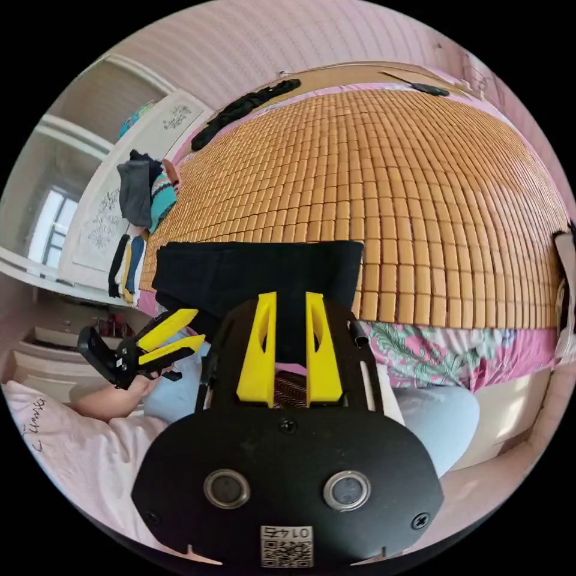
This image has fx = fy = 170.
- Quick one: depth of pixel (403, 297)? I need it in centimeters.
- Somewhere near 17.8 cm.
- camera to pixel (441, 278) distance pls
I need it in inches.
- Close to 6.3 in.
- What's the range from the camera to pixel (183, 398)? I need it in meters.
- The depth is 0.282 m.
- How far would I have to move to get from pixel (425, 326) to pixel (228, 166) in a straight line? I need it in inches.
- They're about 24.5 in apart.
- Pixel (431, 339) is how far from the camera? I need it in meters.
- Approximately 0.157 m.
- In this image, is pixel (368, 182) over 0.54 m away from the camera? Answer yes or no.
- no
